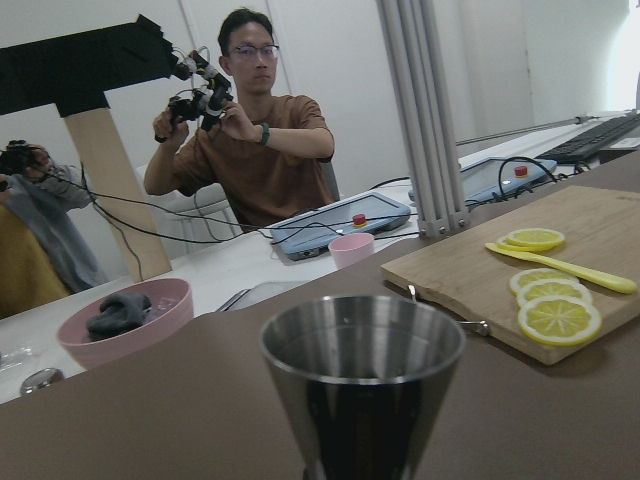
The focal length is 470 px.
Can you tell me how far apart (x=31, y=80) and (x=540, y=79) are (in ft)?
7.222

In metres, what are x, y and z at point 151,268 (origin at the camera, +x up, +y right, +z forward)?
(-0.061, -0.399, 1.098)

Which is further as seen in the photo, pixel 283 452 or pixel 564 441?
pixel 283 452

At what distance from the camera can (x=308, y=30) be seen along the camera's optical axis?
247.2cm

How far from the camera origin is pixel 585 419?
0.980 ft

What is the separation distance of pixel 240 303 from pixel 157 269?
0.431 meters

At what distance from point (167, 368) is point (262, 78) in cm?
118.3

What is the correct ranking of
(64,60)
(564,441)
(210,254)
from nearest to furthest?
(564,441) < (64,60) < (210,254)

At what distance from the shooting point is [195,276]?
104.1cm

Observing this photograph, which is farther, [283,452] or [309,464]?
[283,452]

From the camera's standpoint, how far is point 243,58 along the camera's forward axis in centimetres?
144.3

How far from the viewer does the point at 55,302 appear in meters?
1.105

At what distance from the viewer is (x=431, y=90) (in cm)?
57.9

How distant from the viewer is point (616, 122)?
1.338 m

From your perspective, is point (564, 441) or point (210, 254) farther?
point (210, 254)

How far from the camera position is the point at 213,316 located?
561 mm

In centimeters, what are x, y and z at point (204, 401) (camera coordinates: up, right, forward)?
(-14.2, -10.4, 41.5)

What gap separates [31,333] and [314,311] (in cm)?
94.8

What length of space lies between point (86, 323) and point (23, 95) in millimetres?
558

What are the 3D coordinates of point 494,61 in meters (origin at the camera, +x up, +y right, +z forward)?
(0.939, 0.900, 2.404)

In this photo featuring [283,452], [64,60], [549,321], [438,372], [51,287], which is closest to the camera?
[438,372]

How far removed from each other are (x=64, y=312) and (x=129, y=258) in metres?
0.179

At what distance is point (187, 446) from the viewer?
0.365 metres
